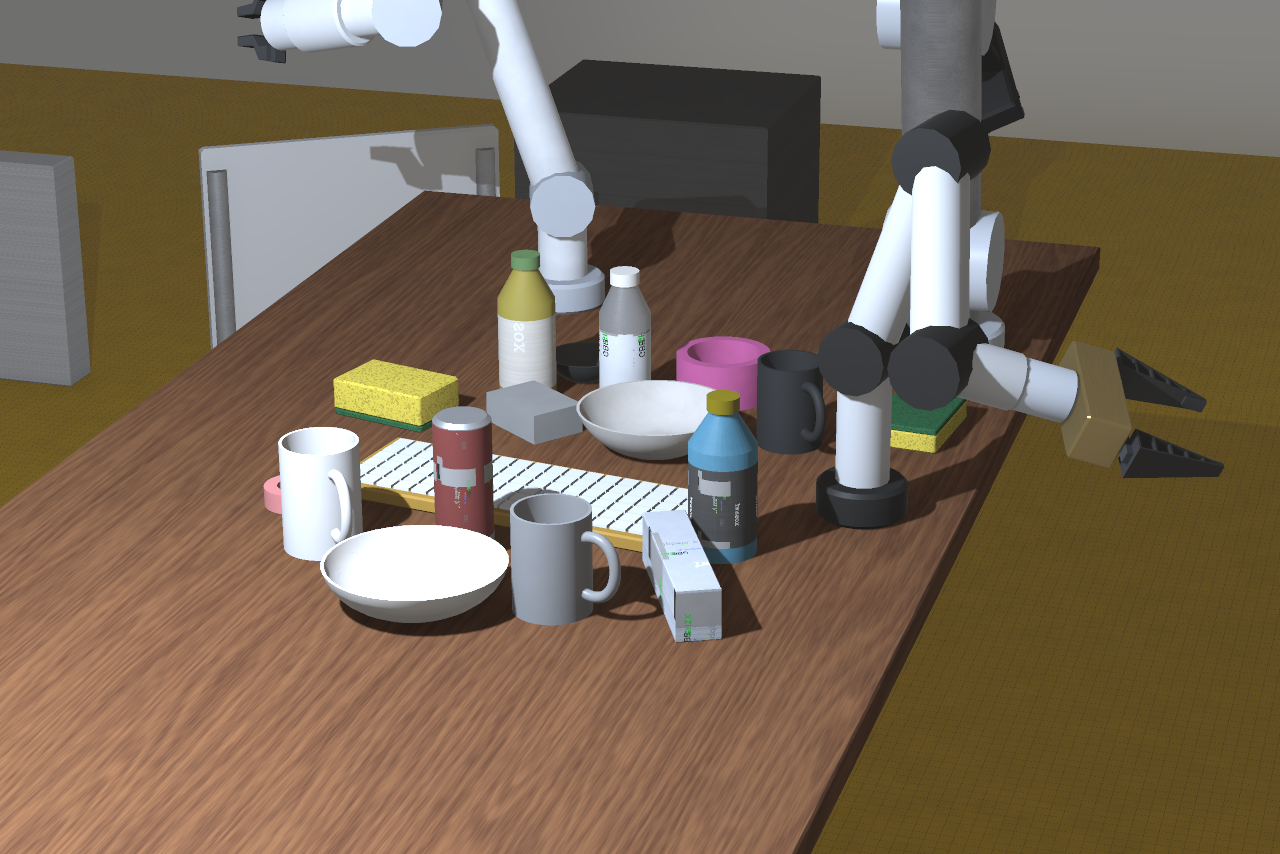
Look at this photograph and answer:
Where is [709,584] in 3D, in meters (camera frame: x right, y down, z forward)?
(0.059, 0.133, 2.352)

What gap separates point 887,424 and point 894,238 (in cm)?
18.8

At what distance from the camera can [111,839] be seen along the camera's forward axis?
2049 millimetres

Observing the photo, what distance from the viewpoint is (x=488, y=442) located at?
2484 mm

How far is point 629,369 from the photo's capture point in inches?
111.93

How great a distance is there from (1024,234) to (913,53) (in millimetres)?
3523

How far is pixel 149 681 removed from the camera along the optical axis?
2.293m

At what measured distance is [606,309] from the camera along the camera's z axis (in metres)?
2.834

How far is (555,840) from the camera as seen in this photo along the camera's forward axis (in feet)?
6.711

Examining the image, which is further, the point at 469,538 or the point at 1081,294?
the point at 1081,294

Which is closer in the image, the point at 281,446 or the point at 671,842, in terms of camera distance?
the point at 671,842

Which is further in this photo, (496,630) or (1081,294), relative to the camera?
(1081,294)

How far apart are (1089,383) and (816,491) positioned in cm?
33.0

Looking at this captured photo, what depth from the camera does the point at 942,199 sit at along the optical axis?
241.4cm

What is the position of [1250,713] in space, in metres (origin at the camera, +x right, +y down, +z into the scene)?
(0.896, 0.421, 4.097)

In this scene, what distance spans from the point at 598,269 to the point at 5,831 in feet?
4.293

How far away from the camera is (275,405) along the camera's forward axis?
2.893m
